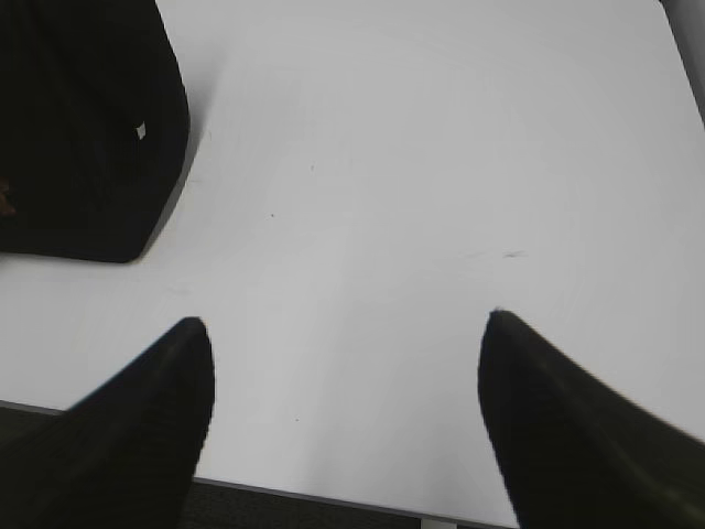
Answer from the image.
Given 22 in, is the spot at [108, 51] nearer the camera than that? Yes.
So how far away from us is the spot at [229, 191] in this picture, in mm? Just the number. 429
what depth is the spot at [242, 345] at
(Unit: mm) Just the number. 361
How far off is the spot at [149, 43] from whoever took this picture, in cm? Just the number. 34.0
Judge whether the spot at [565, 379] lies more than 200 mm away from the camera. No.
